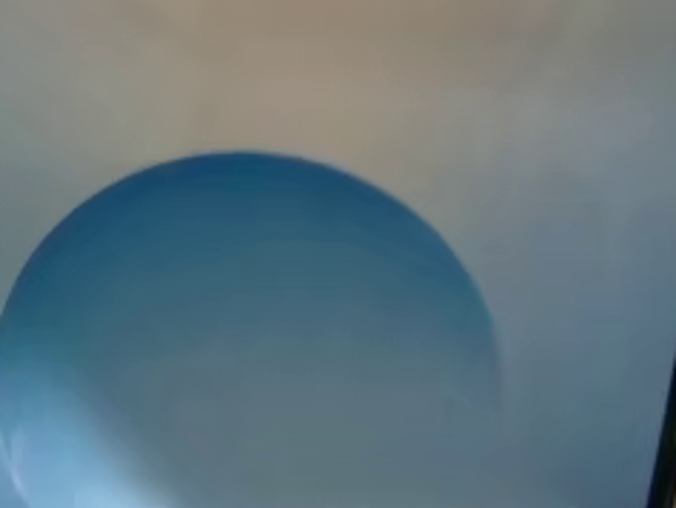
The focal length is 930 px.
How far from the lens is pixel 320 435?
79 mm

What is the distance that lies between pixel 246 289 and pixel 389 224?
13mm

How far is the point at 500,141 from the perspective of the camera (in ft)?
0.238

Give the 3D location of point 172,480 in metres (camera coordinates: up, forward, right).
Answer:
(-0.020, 0.080, -0.015)

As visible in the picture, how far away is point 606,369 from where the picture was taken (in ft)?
0.257

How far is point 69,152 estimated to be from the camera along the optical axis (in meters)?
0.071

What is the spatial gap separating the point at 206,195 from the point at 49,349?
19 millimetres

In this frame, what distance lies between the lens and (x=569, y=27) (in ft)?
0.230

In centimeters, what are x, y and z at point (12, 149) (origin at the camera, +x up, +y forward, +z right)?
(0.8, 7.1, -2.5)

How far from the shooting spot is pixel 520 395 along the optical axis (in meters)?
0.079

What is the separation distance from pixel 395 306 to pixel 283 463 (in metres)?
0.017

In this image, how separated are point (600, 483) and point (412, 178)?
1.27 inches

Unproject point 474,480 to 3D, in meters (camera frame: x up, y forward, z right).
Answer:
(-0.020, 0.081, 0.012)

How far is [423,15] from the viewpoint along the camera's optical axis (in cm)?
6.9

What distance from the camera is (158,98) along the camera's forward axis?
0.070m

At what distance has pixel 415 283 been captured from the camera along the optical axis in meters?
0.075
